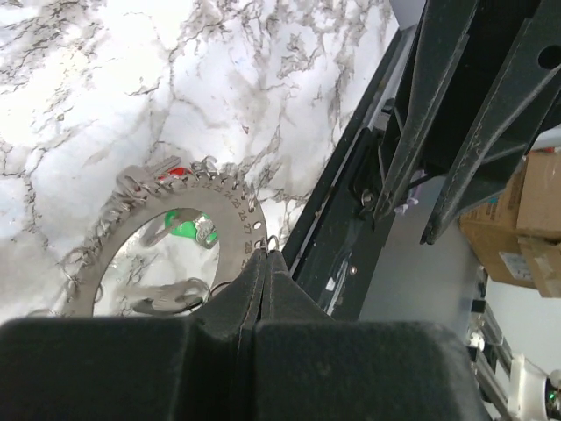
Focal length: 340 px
**Question:** what is distance of the spot at column 110, row 25 to the camera
In centimeters, please.
**Answer:** 24.6 cm

**Question:** Is the spot at column 131, row 160 more than 10 cm from where the picture was taken? Answer yes or no.
**Answer:** yes

**Question:** Tell me whether the spot at column 264, row 85 is closer to the camera than the spot at column 521, row 321. Answer yes or no.
**Answer:** yes

**Question:** What's the depth to the spot at column 209, row 315? In centimeters, please.
**Answer:** 7.9 cm

